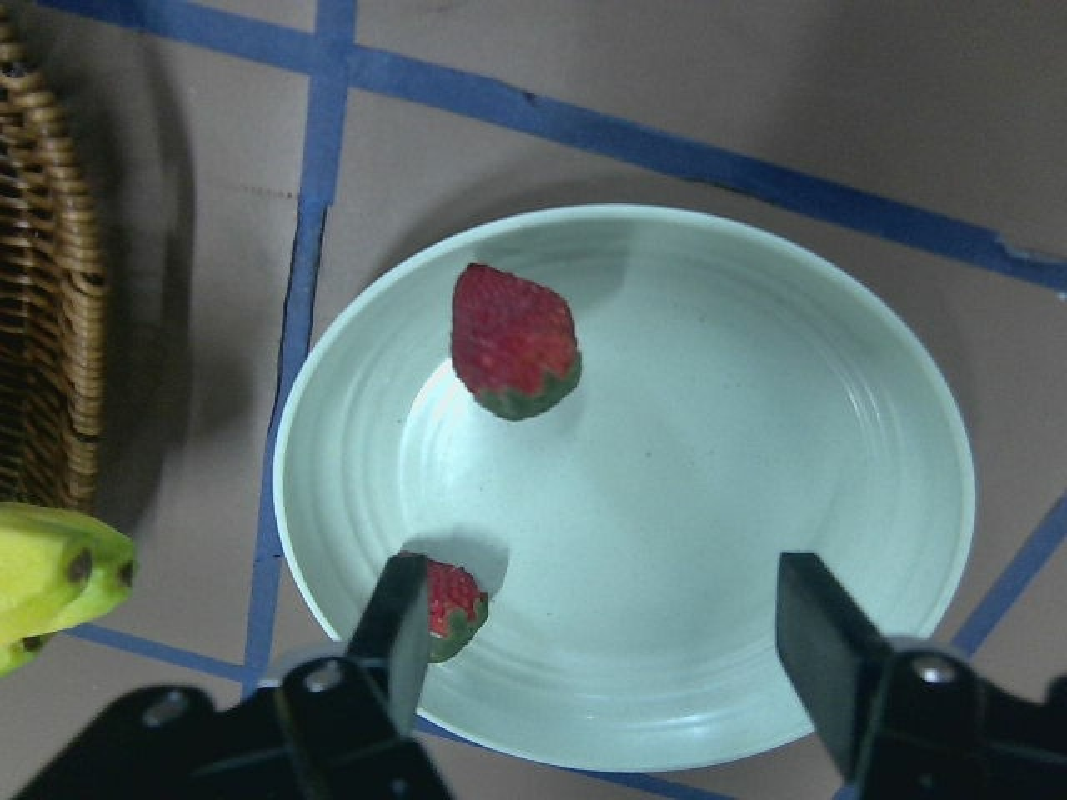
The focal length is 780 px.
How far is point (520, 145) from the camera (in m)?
0.199
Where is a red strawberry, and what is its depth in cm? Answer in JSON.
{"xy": [517, 357], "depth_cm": 18.9}
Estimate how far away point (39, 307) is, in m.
0.223
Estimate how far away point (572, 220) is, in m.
0.184
